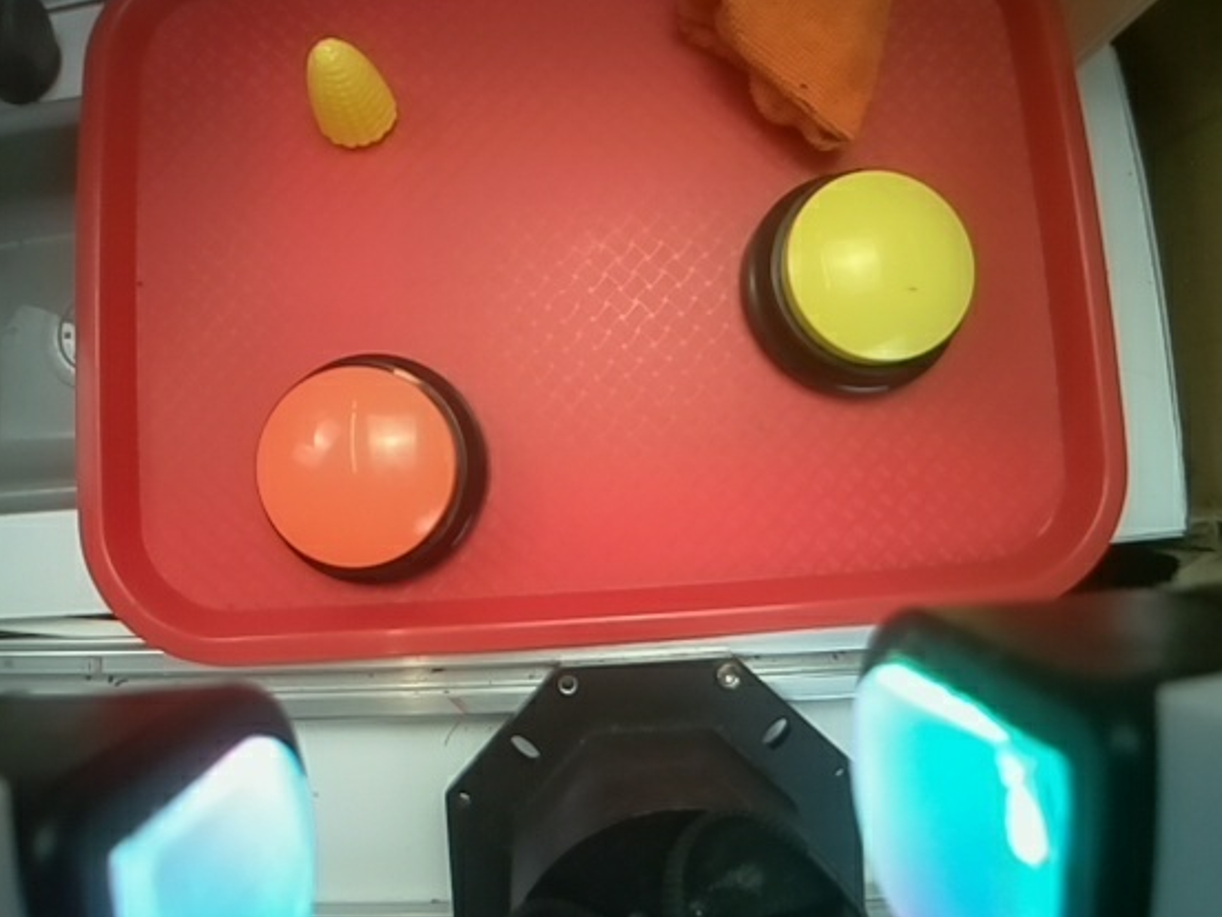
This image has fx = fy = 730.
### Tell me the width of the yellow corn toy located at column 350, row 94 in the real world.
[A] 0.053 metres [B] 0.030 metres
[B] 0.030 metres

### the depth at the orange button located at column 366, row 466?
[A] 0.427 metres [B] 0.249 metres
[B] 0.249 metres

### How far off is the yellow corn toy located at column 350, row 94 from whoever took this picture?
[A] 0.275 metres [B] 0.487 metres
[A] 0.275 metres

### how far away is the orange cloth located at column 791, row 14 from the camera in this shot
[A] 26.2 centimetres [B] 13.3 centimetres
[A] 26.2 centimetres

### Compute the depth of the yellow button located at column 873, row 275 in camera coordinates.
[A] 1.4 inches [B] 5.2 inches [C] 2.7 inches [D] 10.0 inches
[D] 10.0 inches

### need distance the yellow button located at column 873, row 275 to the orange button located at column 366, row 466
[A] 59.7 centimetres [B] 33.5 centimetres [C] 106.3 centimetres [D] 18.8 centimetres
[D] 18.8 centimetres

